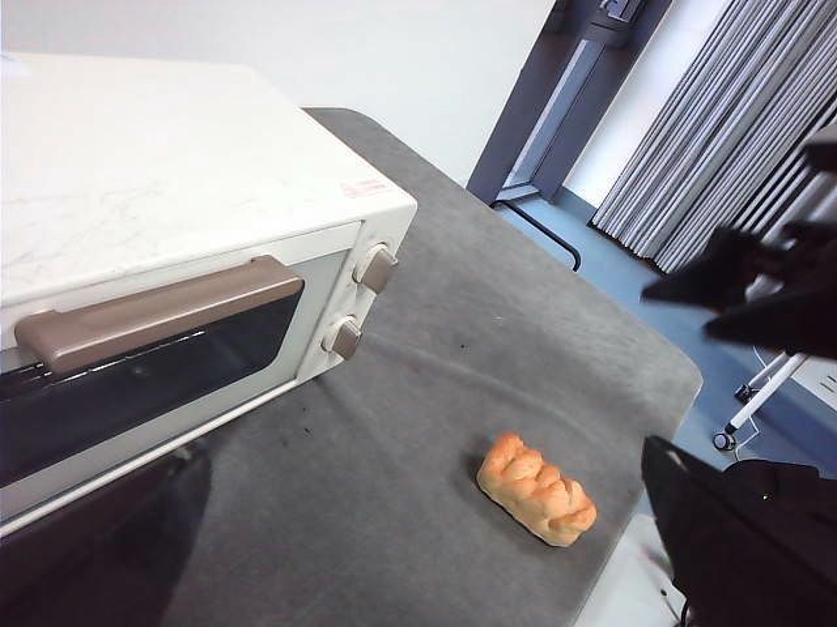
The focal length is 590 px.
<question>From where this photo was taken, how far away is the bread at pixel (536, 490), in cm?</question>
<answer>I'd estimate 51.0 cm.</answer>
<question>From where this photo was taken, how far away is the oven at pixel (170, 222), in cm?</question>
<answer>I'd estimate 29.9 cm.</answer>
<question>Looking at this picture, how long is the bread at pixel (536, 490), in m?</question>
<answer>0.104 m end to end.</answer>
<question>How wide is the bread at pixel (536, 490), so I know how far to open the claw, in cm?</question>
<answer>That'd be about 5.8 cm.</answer>
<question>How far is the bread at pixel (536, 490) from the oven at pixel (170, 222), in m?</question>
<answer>Around 0.365 m.</answer>
